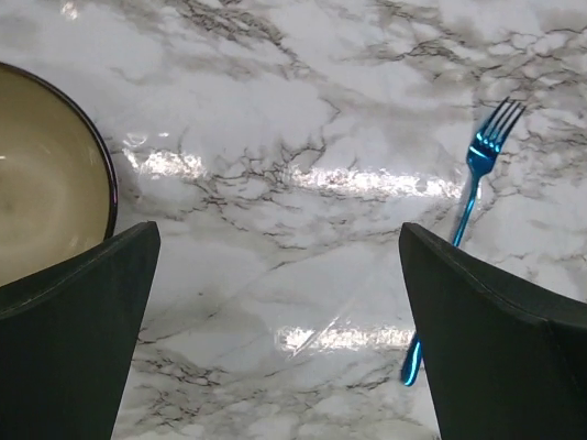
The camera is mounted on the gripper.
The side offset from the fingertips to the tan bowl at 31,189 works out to 0.14 m left.
